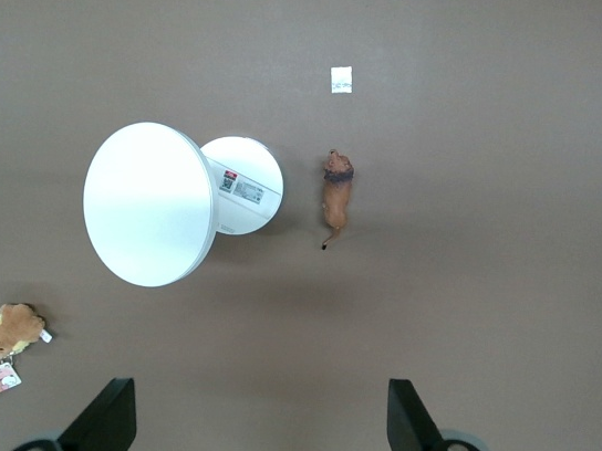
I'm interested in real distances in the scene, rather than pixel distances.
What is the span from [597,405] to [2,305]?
32.90 inches

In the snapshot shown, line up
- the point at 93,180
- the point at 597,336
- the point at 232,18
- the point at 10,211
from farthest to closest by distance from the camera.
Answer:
the point at 597,336, the point at 10,211, the point at 232,18, the point at 93,180

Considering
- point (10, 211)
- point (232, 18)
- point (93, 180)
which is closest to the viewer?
point (93, 180)

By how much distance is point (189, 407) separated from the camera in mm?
603

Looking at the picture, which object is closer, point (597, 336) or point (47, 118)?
point (47, 118)

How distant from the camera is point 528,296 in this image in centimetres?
57.4

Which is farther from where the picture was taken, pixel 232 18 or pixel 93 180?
pixel 232 18

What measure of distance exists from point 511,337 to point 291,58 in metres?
0.467

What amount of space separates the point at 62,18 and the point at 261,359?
0.497 m

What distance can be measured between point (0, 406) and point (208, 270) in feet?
1.223

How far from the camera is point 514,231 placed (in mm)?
556

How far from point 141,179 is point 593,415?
680 millimetres

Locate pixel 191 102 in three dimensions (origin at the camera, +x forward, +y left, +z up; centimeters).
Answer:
(51.9, 13.3, 15.0)

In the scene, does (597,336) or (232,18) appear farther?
(597,336)

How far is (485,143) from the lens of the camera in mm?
534

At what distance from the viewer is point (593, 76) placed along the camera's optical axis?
1.703 ft

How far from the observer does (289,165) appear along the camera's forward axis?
0.536 m

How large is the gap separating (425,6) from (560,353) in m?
0.488

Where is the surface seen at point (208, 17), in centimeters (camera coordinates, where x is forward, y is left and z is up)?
(50.0, 10.9, 24.5)

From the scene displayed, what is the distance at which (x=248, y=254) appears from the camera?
22.00 inches

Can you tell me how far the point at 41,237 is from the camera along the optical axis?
55.1 cm

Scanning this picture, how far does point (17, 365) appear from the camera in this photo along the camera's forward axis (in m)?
0.588

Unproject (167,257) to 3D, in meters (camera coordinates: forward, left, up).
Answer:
(0.294, 0.092, -0.022)
